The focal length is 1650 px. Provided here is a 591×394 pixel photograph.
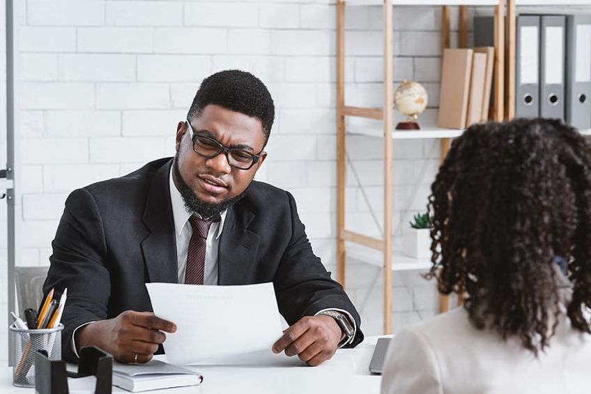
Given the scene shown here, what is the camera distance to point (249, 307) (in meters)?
3.12

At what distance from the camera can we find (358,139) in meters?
6.03

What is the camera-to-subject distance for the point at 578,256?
2.00m

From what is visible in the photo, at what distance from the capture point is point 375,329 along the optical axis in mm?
6193

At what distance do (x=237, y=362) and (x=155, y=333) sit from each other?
0.22 meters

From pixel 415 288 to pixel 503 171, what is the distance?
14.3 ft

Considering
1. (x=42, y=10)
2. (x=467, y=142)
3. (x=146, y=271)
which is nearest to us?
(x=467, y=142)

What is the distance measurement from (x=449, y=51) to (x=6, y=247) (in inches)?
67.8

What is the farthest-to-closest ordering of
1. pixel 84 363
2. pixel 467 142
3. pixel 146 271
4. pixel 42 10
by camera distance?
pixel 42 10 > pixel 146 271 > pixel 84 363 > pixel 467 142

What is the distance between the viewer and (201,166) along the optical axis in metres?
3.72

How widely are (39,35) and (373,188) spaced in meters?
1.43

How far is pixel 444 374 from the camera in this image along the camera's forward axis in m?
1.91

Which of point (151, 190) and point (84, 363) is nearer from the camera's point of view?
point (84, 363)

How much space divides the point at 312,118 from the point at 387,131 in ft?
1.65

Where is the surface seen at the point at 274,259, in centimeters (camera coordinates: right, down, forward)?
(-5, 15, 393)

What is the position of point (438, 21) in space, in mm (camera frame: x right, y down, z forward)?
(530, -647, 6105)

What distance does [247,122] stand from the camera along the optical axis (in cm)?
378

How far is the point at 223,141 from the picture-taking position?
147 inches

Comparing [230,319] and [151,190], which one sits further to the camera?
[151,190]

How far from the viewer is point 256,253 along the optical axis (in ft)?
12.7

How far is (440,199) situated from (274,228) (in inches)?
75.4

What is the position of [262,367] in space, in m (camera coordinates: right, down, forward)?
(-0.06, 0.33, 3.19)

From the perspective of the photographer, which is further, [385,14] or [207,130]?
[385,14]
